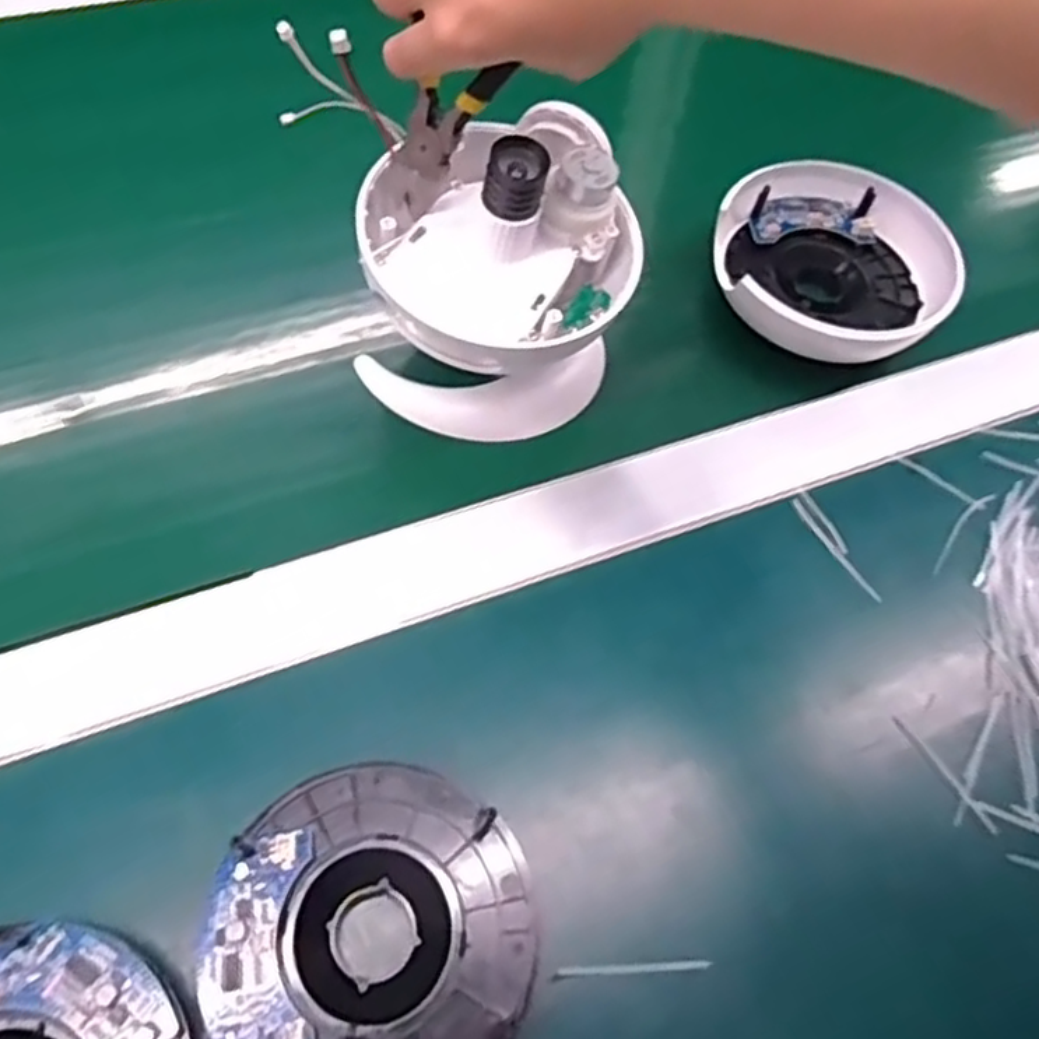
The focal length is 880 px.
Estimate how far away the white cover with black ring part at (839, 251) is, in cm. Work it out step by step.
Opposite edges: (712, 262), (964, 262)
Physical span ≈ 12.7 cm
Apparent span = 964 - 712 = 252 px
Depth = focal length · physical span / apparent span = 880 · 12.7 / 252 = 44.3 cm
